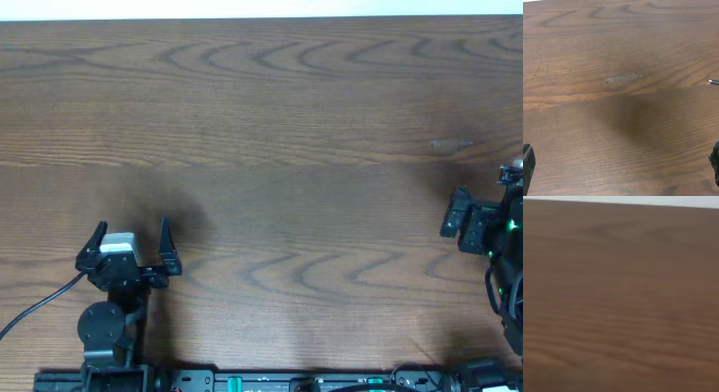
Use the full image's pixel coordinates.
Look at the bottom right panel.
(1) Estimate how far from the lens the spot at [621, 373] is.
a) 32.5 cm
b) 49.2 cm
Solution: a
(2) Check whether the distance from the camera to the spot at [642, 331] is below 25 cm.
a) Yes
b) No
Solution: b
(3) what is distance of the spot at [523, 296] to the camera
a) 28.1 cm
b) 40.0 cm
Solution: b
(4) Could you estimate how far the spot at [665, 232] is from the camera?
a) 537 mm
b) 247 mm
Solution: a
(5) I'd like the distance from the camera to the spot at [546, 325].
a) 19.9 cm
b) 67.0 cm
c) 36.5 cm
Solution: c
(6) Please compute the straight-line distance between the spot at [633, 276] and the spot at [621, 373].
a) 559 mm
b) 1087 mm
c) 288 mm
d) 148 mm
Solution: d
